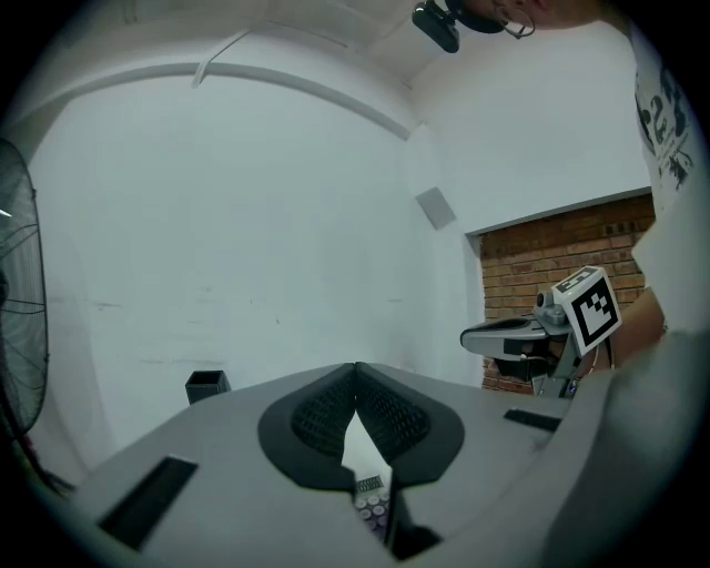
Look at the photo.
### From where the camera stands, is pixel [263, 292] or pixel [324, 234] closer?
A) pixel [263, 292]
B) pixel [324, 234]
A

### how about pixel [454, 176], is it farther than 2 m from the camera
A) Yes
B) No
B

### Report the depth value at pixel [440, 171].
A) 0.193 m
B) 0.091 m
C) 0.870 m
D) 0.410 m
C

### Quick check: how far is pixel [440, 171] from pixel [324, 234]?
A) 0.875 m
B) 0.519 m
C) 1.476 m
A

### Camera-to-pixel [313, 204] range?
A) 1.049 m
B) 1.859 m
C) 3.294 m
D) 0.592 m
D

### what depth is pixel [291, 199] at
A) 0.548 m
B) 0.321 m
A

